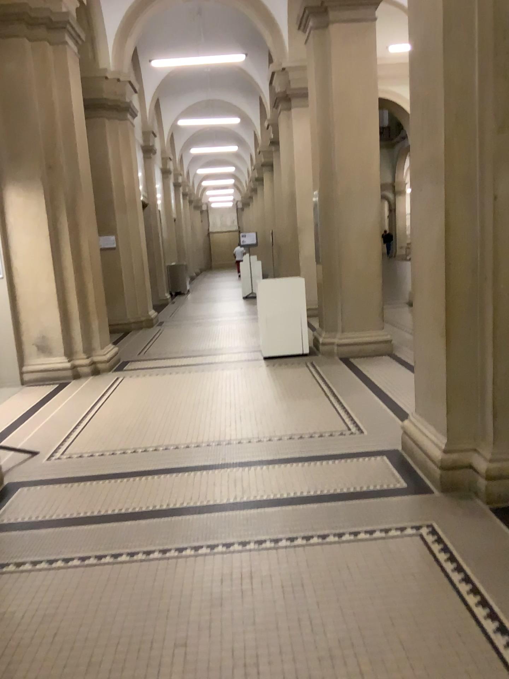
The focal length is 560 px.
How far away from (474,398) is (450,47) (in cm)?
189

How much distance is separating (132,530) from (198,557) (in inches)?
19.1

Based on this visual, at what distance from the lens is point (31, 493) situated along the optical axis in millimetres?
3590

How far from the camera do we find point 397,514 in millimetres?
2994

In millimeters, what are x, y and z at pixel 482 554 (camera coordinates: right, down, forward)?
(1042, 995, 2576)

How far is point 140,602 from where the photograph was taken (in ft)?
7.89

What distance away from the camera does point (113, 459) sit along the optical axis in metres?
4.08

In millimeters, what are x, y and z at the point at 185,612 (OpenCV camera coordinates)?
(-288, 1133, 2311)

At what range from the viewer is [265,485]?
347cm

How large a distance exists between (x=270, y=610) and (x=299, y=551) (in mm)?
448

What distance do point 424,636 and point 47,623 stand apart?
150cm

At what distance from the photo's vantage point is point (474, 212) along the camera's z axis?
301 cm

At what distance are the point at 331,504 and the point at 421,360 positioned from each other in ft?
3.63

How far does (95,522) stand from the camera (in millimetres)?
3137

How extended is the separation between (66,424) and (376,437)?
267cm

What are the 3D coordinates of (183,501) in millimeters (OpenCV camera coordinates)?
(-429, 968, 3318)

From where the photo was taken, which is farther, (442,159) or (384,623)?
(442,159)

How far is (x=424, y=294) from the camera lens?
3455 mm

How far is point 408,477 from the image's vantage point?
3.44 metres
